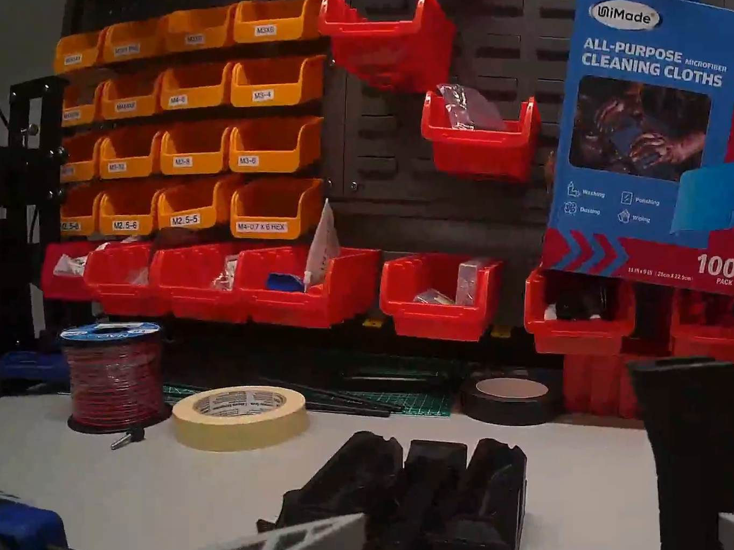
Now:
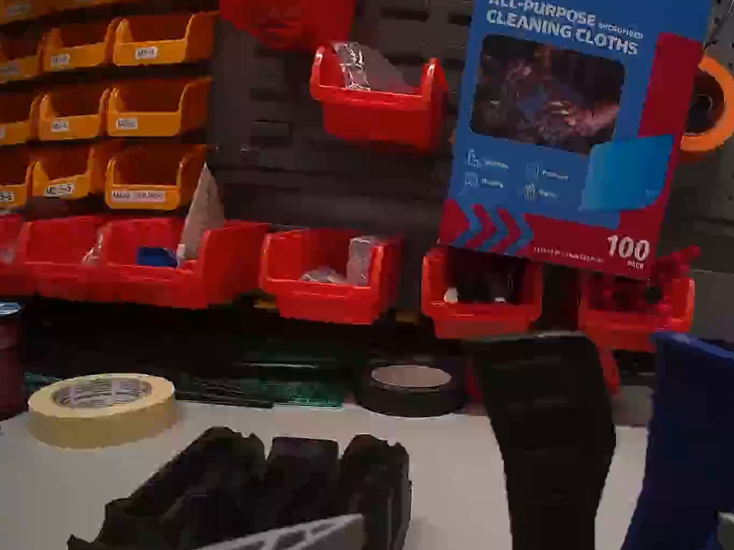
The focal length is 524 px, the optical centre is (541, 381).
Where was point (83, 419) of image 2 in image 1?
[224, 426]
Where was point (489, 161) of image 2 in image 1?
[587, 191]
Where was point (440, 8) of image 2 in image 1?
[530, 46]
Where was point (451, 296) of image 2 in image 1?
[550, 314]
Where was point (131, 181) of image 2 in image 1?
[255, 213]
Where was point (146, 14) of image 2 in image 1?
[258, 57]
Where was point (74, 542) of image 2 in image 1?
[261, 524]
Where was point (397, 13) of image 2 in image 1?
[491, 52]
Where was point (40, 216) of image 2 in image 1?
[169, 244]
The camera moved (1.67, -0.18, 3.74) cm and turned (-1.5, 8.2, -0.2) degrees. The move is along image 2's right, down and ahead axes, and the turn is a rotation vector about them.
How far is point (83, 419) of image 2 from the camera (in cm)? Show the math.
In image 1: (224, 426)
Lens distortion: too large to triangulate
Depth by eye ≈ 33.4 cm
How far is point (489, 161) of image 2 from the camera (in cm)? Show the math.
In image 1: (587, 191)
Lens distortion: small
Without the rotation = (587, 191) rotated by (1.5, -8.2, 0.2) degrees = (513, 176)
Shift in x = 513 − 489 = 24 px
Pixels from centre = 513 − 541 = -28 px
Depth = (focal length × move right − pixels from centre × move ahead) / shift = (524 × 1.67 − (-28) × 3.74) / 24 = (875.08 − (-104.72)) / 24 = 979.8 / 24 = 40.8 cm
